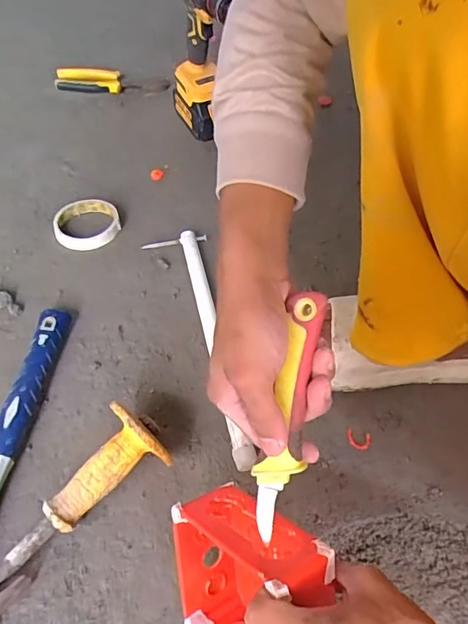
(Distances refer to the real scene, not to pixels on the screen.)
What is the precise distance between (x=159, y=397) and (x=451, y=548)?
338mm

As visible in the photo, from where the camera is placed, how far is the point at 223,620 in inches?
15.83

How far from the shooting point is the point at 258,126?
31.4 cm

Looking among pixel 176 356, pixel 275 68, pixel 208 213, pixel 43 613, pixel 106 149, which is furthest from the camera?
pixel 106 149

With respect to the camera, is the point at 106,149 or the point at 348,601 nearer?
the point at 348,601

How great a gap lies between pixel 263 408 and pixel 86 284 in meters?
0.422

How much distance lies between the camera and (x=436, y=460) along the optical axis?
1.619ft

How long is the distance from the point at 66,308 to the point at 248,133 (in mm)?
385

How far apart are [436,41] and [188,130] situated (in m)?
0.701

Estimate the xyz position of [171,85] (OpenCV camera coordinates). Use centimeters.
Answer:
(-12.3, -44.2, 91.9)

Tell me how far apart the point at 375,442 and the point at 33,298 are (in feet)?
1.521

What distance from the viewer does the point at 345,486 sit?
1.582ft

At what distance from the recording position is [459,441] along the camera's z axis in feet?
1.645

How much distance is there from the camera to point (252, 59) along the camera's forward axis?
0.312 m

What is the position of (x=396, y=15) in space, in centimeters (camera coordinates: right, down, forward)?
(6.9, -12.5, 19.9)

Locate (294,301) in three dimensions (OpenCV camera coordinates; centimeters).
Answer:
(3.8, -0.7, 30.0)

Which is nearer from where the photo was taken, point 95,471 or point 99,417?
point 95,471

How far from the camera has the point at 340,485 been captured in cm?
48.3

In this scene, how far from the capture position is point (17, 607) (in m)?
0.415

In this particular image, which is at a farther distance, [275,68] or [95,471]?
[95,471]

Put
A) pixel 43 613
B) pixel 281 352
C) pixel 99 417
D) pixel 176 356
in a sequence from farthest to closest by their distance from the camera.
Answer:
pixel 176 356 > pixel 99 417 > pixel 43 613 > pixel 281 352

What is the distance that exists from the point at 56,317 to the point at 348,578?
1.399 ft

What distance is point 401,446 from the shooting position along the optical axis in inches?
19.92
